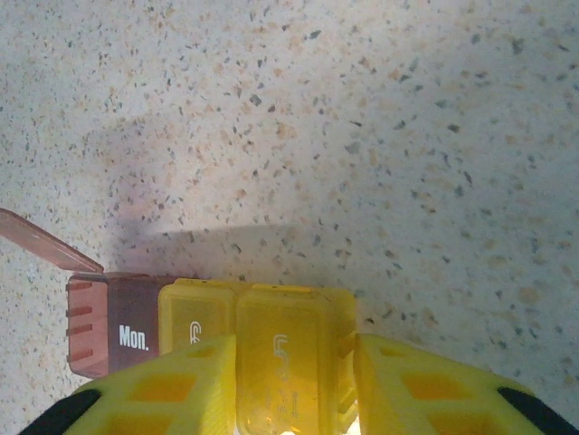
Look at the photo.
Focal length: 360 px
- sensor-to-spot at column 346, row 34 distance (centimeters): 11
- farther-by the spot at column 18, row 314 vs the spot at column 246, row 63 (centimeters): 8
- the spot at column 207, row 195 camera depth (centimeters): 13
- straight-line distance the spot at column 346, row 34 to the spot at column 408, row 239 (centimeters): 6
